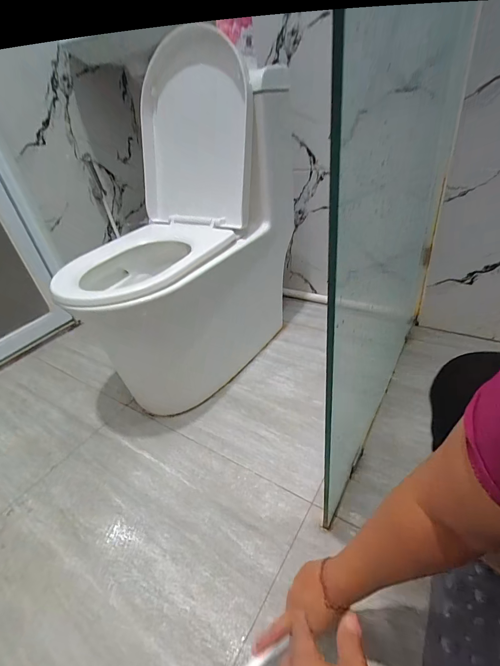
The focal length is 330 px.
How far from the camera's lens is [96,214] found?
1.282 metres

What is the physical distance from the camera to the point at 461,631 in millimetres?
507

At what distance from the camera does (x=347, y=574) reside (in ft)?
1.374

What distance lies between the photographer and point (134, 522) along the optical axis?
0.694 metres

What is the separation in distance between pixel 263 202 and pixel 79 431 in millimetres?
925

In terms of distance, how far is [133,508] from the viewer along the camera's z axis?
71.8 cm

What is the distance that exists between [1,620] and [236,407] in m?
0.602

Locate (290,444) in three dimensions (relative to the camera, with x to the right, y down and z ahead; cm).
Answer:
(9.9, 27.4, 81.4)

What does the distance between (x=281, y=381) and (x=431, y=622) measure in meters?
0.597

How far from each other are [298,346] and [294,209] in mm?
497

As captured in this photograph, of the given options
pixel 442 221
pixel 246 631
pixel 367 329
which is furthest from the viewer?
pixel 367 329

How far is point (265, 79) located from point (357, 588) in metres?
0.960

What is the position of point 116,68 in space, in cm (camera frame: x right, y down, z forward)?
(-44.9, -89.0, 111.3)

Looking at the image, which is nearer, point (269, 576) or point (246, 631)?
point (246, 631)

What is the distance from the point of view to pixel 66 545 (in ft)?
2.197

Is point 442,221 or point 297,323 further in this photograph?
point 297,323

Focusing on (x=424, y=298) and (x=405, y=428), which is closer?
(x=405, y=428)

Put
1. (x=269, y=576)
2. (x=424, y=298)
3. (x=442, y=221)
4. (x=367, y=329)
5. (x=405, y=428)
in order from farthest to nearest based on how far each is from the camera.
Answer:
(x=367, y=329)
(x=424, y=298)
(x=442, y=221)
(x=405, y=428)
(x=269, y=576)

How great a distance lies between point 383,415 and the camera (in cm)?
85.0

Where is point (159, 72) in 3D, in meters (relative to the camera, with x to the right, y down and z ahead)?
(-0.217, -0.623, 0.792)

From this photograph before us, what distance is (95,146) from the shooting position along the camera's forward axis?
120.6cm

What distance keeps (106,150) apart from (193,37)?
0.696m

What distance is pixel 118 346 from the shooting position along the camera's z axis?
0.921 meters
